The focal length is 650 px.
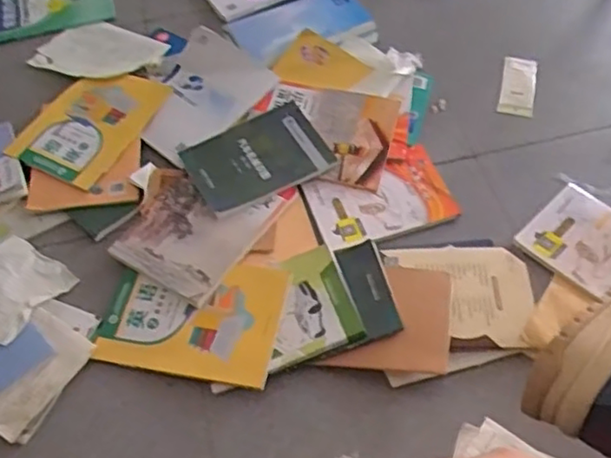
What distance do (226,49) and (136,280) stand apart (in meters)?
0.509

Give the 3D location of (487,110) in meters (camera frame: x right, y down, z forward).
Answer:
(0.349, -0.227, 1.245)

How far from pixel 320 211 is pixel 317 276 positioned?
0.438 feet

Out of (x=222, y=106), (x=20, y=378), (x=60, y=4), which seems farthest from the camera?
(x=60, y=4)

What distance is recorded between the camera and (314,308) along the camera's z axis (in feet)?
3.296

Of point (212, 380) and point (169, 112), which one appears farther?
point (169, 112)

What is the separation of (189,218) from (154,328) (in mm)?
206

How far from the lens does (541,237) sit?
1092mm

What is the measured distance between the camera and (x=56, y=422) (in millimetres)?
956

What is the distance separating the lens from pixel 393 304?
0.998m

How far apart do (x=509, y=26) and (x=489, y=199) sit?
0.600 meters

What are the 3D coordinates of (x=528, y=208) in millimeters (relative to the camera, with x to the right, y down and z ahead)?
(388, -35, 1127)

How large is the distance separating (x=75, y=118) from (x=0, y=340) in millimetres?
454

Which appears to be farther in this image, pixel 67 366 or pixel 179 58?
pixel 179 58

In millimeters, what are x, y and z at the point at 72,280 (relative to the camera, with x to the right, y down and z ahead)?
(-385, 85, 1073)

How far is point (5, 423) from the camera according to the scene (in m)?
0.940

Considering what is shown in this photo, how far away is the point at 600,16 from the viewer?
137.6cm

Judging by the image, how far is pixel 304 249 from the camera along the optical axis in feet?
3.527

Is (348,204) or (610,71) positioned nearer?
(348,204)

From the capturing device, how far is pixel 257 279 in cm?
105.3

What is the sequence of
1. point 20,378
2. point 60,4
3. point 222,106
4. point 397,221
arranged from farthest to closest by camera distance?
point 60,4 > point 222,106 > point 397,221 > point 20,378

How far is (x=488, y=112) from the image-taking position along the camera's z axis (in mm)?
1241

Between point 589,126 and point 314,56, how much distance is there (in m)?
0.538
